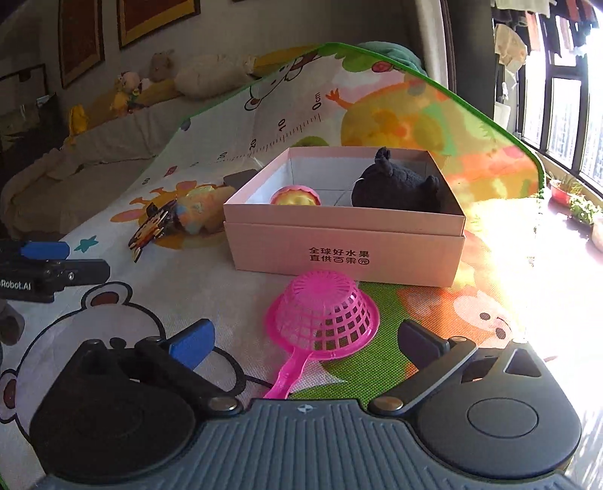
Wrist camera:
What's the camera's distance to the pink cardboard box @ (x=347, y=256) (cm)?
=> Around 22.4 centimetres.
Is the camera more than 12 centimetres away from the small pink-and-yellow toy? True or false?
=> True.
Can the camera see the black plush right now? True or false?
=> True.
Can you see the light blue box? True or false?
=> False.
